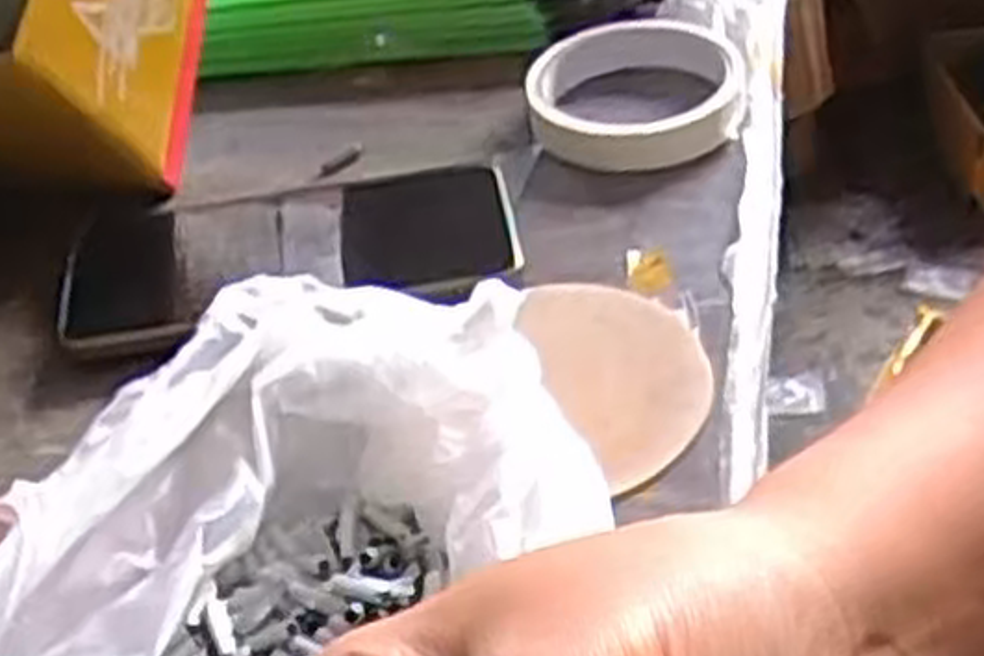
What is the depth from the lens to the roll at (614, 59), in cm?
56.6
